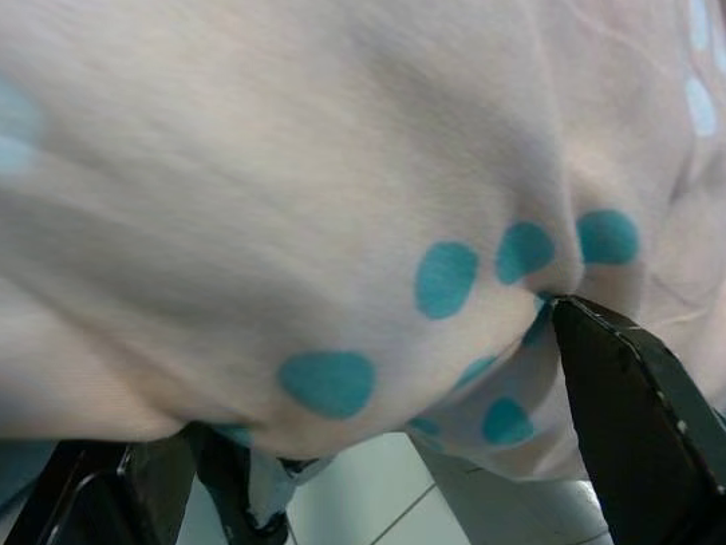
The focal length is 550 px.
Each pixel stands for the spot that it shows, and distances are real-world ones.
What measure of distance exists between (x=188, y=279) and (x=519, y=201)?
4.8cm

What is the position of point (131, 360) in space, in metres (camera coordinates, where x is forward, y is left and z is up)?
(0.062, 0.026, -0.010)

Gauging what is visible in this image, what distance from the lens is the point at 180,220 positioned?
0.197ft

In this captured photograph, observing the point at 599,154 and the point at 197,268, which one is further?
the point at 599,154

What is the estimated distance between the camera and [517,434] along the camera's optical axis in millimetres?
114

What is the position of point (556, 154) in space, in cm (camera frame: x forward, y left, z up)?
(7.8, -2.8, 1.7)

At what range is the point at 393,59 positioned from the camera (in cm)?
6.4

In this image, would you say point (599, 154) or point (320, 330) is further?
point (599, 154)

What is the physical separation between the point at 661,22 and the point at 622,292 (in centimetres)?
5.4

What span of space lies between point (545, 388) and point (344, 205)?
6.9cm

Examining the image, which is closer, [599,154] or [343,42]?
[343,42]

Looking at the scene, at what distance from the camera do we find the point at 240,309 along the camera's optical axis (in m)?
0.061

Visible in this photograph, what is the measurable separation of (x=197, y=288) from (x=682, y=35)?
114 millimetres

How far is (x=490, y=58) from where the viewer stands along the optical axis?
0.069 m

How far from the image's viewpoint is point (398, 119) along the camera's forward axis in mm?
67

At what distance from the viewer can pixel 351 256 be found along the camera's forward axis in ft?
0.208

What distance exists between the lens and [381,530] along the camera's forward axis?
2.526ft

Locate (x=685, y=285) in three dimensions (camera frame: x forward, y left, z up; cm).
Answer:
(12.6, -7.3, -0.3)

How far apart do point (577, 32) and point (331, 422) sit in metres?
0.074

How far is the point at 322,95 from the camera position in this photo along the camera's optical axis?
0.061m

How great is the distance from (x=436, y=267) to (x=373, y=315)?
0.041ft
